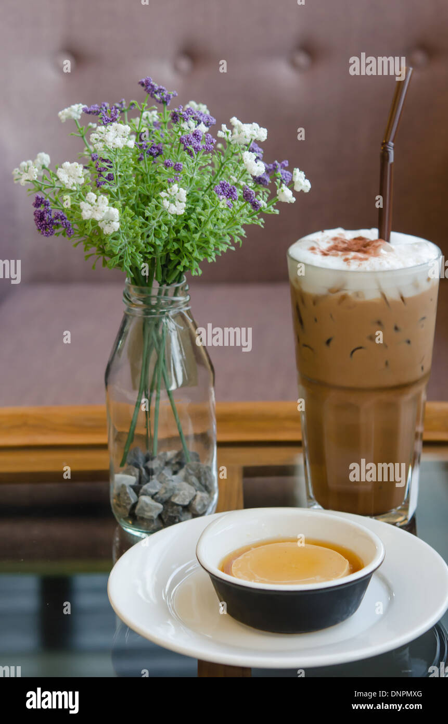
The iced coffee measures 76 mm across.
The scene depth at the flower bouquet is 647 mm.
A grasp on the glass vase seen at (159,413) requires a jaw opening of about 62 mm.
From the lens, the black ramekin is about 567 mm away.
